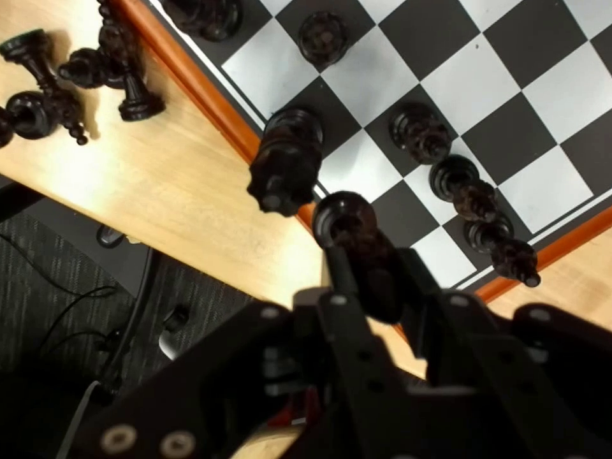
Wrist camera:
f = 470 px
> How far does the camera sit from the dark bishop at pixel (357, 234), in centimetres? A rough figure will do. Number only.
19
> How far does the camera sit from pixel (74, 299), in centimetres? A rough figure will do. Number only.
152
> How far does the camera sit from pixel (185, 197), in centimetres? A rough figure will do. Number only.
32
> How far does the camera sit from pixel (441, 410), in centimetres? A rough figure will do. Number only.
9
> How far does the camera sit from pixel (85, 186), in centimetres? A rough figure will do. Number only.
32
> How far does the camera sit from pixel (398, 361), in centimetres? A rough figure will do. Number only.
36
